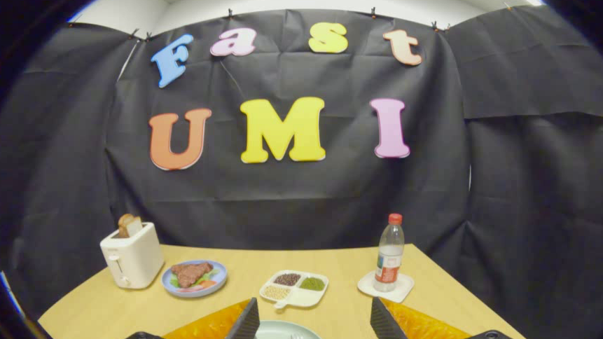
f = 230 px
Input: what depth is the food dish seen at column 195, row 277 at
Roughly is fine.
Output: approx. 49 cm
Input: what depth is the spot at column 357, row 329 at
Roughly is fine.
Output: approx. 32 cm
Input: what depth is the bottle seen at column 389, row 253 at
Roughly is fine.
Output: approx. 45 cm
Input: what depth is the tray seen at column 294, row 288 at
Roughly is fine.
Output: approx. 48 cm
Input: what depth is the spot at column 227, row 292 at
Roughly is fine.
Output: approx. 47 cm
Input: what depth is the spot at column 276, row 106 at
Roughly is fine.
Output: approx. 94 cm
